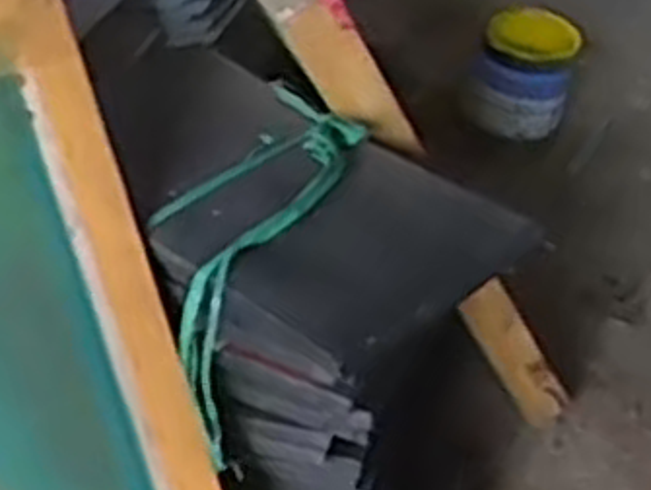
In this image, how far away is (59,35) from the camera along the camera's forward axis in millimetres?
628

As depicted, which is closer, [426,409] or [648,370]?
[426,409]

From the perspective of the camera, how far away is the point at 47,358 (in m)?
0.634

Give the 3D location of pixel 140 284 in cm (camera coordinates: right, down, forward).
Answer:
(-9.5, 2.1, 65.8)

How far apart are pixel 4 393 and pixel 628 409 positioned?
0.600 m

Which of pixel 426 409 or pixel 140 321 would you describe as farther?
pixel 426 409

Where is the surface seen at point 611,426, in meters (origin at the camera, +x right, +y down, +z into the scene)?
(0.241, 0.154, 1.044)

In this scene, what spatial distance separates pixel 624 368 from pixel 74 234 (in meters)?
0.629

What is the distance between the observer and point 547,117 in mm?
1325

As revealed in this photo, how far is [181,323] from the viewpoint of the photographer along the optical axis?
660 mm

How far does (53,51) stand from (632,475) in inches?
24.36

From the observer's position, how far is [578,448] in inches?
40.29

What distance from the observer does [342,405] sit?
26.36 inches

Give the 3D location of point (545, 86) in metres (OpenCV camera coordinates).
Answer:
(0.234, -0.169, 1.314)

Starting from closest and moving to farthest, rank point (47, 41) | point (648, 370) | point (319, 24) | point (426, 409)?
point (47, 41), point (319, 24), point (426, 409), point (648, 370)

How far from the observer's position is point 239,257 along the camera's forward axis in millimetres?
640

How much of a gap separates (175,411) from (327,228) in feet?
0.409

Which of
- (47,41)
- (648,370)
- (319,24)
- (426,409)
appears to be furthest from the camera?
(648,370)

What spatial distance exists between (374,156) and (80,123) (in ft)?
0.586

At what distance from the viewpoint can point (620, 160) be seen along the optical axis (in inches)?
54.60

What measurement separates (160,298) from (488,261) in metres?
0.180

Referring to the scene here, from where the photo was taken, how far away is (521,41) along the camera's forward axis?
52.96 inches
